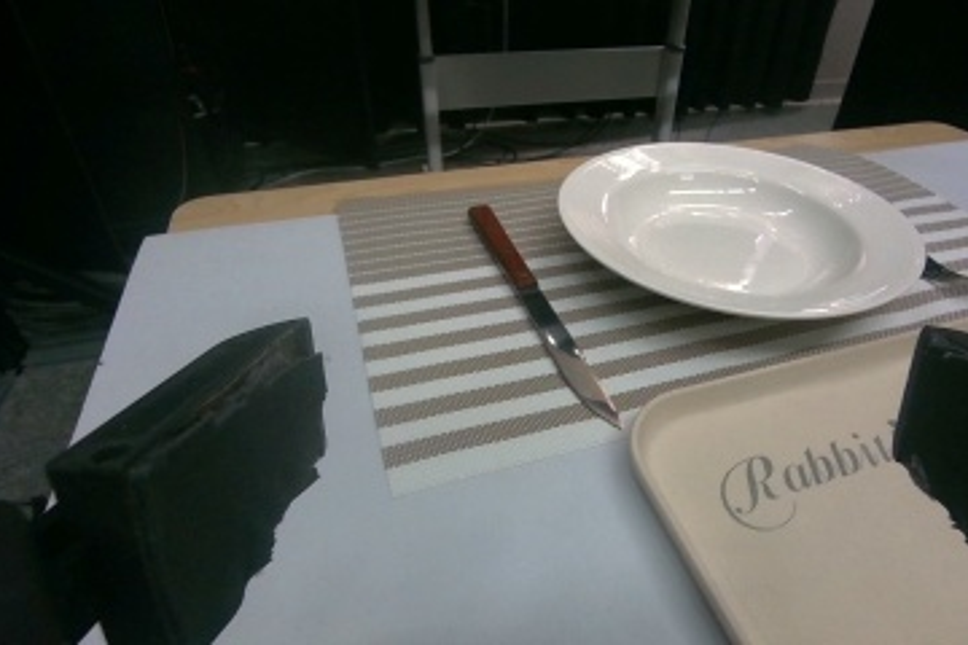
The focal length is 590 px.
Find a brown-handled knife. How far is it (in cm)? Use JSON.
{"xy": [544, 310], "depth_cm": 31.8}
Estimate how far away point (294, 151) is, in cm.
181.8
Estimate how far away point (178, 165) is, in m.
1.226
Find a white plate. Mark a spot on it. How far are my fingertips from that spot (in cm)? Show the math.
Where the fingertips would meet: pixel (603, 361), depth ~ 11.4 cm
White plate: pixel (740, 227), depth ~ 39.8 cm
Forward = object depth - fingertip depth = 39.8 - 11.4 = 28.4 cm
Right of the fingertips ~ 11.7 cm
Down from the fingertips ~ -7.3 cm
Total distance = sqrt(forward**2 + right**2 + down**2) = sqrt(28.4**2 + 11.7**2 + (-7.3)**2) = 31.6 cm
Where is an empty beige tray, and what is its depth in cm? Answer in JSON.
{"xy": [816, 536], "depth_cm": 21.8}
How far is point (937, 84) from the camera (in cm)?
124.5
